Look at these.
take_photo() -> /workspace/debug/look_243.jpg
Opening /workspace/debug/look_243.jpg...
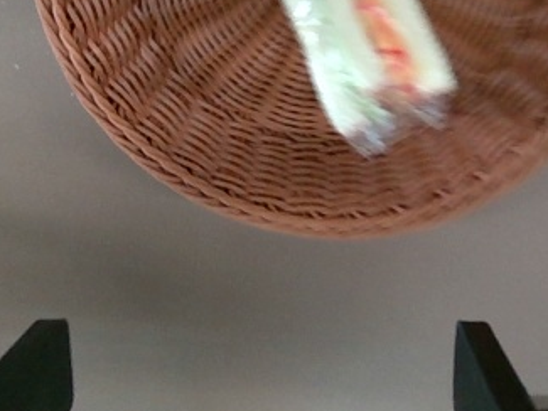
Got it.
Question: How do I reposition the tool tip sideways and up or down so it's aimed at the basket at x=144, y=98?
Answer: Translate 82 mm to the left and 32 mm up.

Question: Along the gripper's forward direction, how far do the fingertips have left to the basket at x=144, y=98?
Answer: About 205 mm along the axis.

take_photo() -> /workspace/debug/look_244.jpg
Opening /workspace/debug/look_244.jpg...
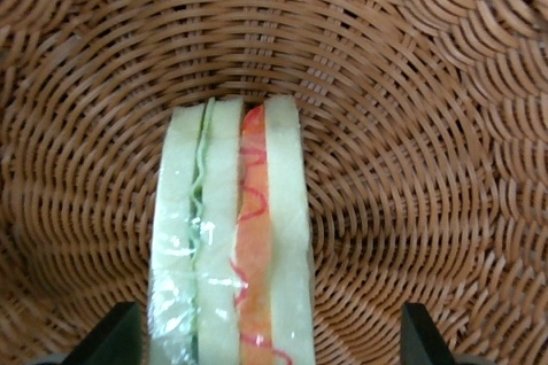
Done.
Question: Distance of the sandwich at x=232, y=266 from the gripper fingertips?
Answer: The fingertips are 37 mm from the sandwich at x=232, y=266.

